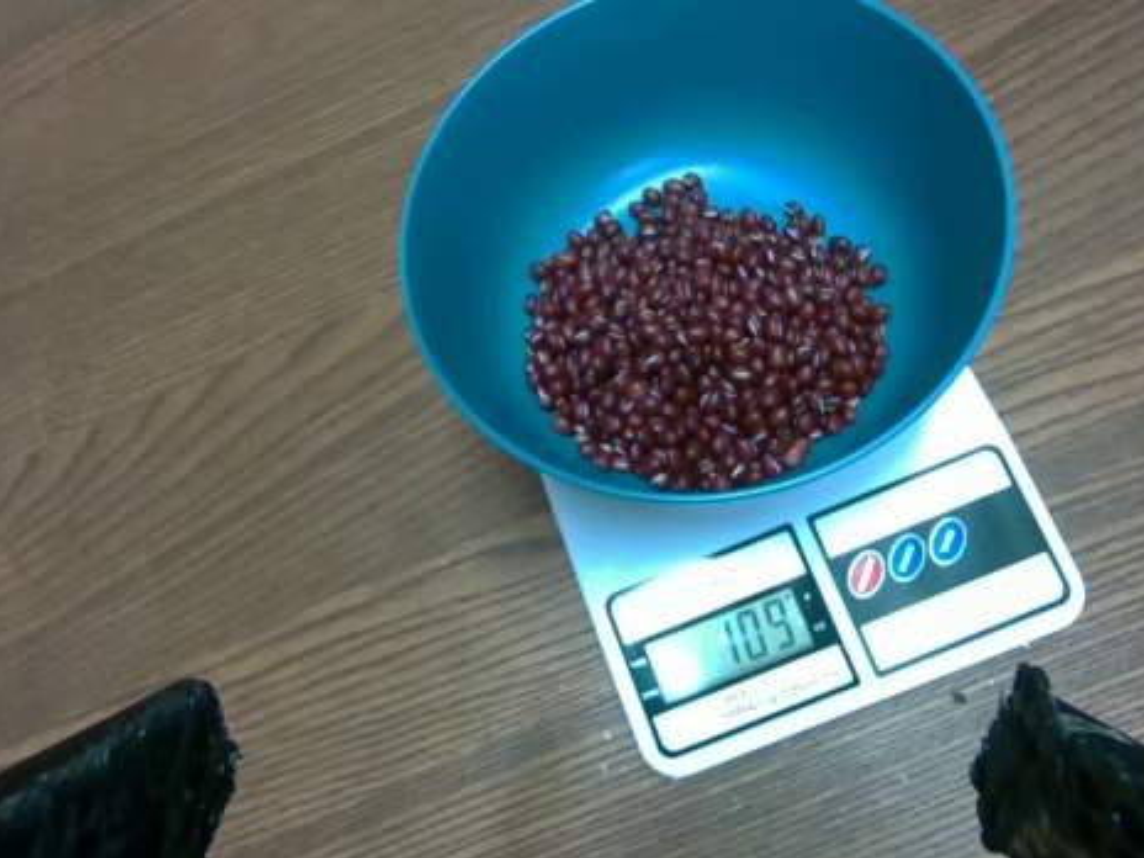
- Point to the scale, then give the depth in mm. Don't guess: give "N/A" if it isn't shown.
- <943, 555>, 262mm
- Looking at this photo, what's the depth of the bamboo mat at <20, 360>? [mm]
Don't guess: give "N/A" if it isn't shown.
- N/A
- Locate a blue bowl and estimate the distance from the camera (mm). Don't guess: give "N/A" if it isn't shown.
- <469, 223>, 259mm
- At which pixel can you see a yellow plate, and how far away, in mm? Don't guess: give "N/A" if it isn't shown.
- N/A
